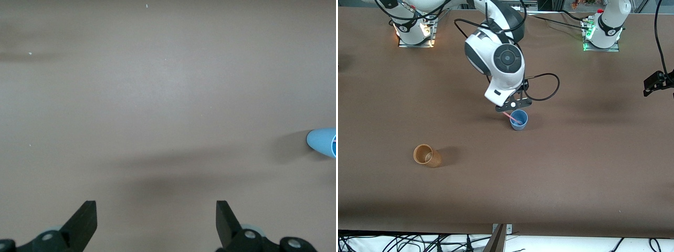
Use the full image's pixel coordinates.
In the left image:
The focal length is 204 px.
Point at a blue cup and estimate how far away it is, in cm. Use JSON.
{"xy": [323, 143], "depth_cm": 52.2}
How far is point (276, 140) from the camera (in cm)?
57.6
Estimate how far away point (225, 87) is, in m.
0.558
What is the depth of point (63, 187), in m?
0.583
